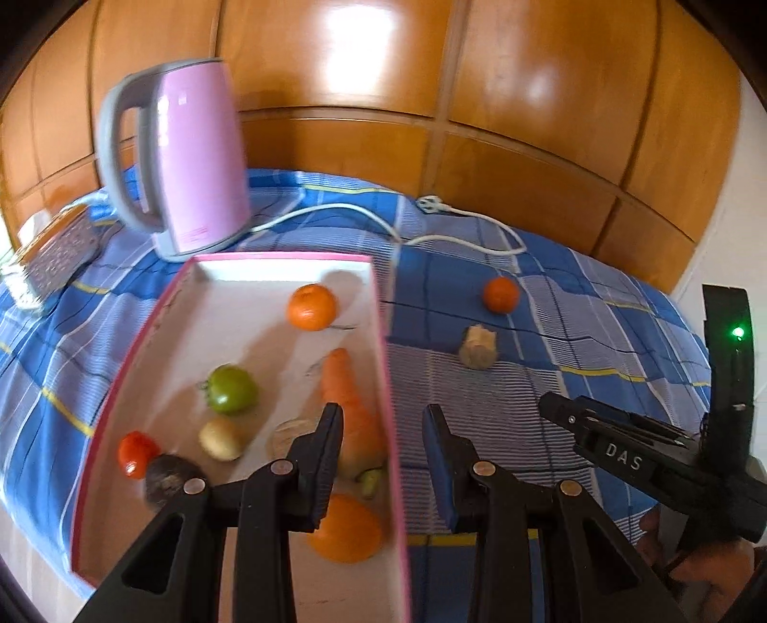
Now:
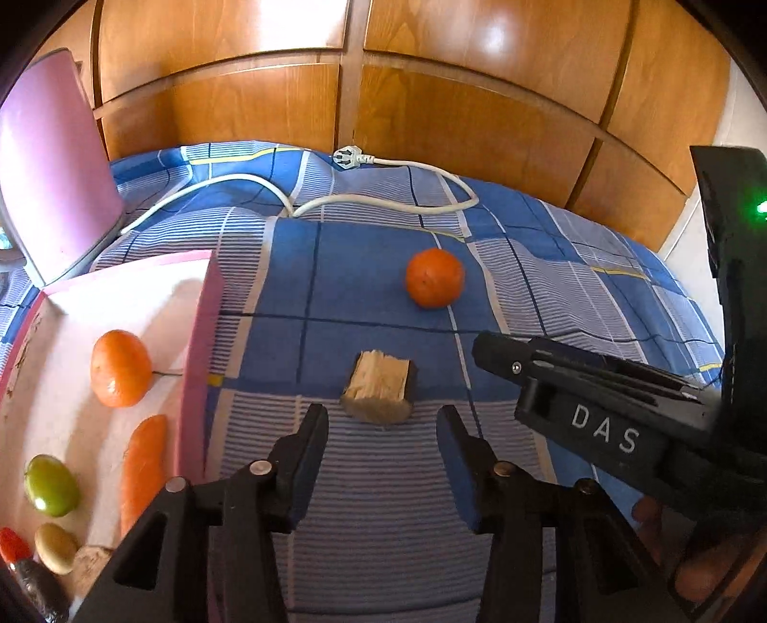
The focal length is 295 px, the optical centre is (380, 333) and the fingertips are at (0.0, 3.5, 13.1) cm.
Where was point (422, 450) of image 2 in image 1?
[501, 386]
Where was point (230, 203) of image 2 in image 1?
[353, 227]
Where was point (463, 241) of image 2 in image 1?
[515, 276]
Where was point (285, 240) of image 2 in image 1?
[405, 260]
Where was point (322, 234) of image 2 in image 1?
[431, 260]
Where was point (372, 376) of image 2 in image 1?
[479, 335]
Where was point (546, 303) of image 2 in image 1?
[569, 319]
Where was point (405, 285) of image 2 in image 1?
[482, 298]
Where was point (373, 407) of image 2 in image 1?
[476, 355]
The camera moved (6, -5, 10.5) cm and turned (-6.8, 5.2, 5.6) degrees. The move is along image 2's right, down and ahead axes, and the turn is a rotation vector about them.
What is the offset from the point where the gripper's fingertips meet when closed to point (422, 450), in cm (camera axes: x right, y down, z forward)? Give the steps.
Same point in image 1: (501, 386)
Lens distortion: small
Corrected for the turn = (501, 386) rotated by (6.8, -5.2, -5.6) degrees = (472, 339)
Shift in y = 339 - 450 = -111 px
Pixels from centre = 339 - 333 = 6 px
Depth = (focal length * move down - pixels from centre * move ahead) / shift = (295 * (-5) - 6 * 10.5) / (-111) = (-1475 - 63) / (-111) = -1538 / (-111) = 13.9 cm
Right of the camera ≈ 2.1 cm
Down from the camera ≈ 5.9 cm
From the fingertips = (right, down, depth) - fingertips = (2.1, 5.9, 13.9) - (0.0, 3.5, 13.1) = (2.1, 2.4, 0.8) cm
Between the fingers? no
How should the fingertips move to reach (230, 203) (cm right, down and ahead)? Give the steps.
Same point in image 1: (353, 227)
Lens distortion: too large to triangulate
Depth by eye ≈ 22.7 cm
Right of the camera ≈ -13.8 cm
Down from the camera ≈ -12.0 cm
From the fingertips = (right, down, depth) - fingertips = (-13.8, -12.0, 22.7) - (0.0, 3.5, 13.1) = (-13.8, -15.5, 9.6) cm
Between the fingers? no
